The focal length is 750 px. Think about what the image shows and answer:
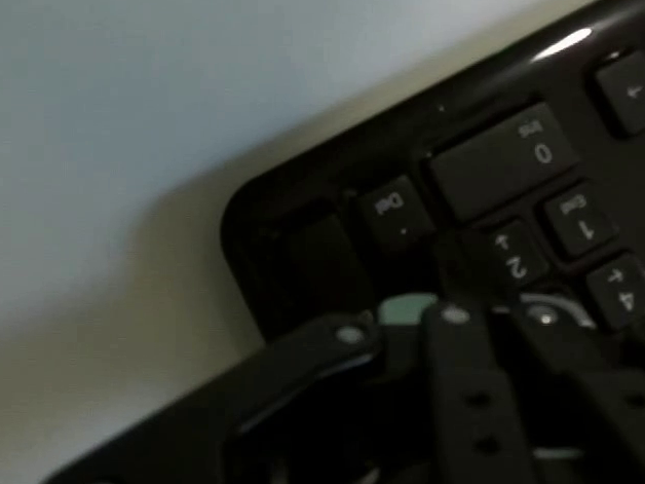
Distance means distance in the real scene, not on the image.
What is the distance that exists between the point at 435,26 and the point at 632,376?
11.5cm

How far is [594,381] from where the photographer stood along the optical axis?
0.103 m

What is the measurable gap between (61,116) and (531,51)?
117mm

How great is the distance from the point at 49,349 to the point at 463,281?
0.105 m

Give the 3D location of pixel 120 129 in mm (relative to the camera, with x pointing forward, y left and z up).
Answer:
(186, 50, 28)

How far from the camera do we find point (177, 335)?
0.188m

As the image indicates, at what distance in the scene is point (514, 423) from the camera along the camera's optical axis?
3.72 inches

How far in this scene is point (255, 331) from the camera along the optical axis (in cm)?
19.0

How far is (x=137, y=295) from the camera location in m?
0.187

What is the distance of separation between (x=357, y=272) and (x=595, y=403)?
0.264ft

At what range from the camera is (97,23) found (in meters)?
0.185

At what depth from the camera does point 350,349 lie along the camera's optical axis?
0.117 meters

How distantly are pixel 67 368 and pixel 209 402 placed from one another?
0.311 ft

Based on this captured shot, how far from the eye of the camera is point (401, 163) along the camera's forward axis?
0.177 meters

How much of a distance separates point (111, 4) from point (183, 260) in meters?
0.066

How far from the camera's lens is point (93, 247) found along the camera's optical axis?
0.610 ft

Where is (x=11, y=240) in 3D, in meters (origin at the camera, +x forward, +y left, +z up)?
(0.184, 0.076, 0.000)

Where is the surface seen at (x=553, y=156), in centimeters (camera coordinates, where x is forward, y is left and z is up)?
(17.7, -5.4, 2.0)
